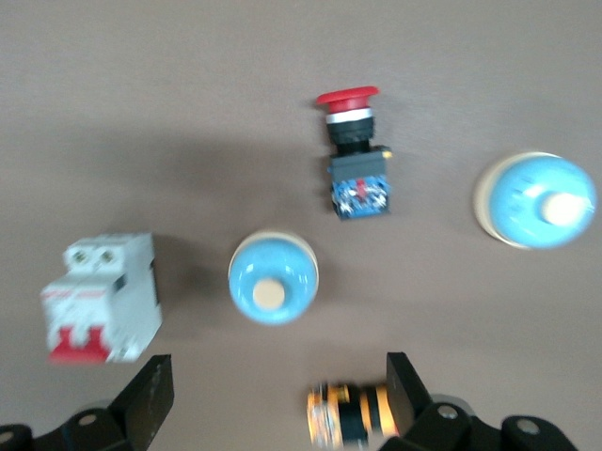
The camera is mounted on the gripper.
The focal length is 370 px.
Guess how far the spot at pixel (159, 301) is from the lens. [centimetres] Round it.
Approx. 27 centimetres.
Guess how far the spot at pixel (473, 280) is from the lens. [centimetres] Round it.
Approx. 26 centimetres.
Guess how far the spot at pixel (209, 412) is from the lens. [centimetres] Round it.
Approx. 29 centimetres.
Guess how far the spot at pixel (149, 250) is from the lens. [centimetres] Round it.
Approx. 26 centimetres.
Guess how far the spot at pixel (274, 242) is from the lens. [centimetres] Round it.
Approx. 24 centimetres.
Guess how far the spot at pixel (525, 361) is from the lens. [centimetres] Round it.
Approx. 28 centimetres.
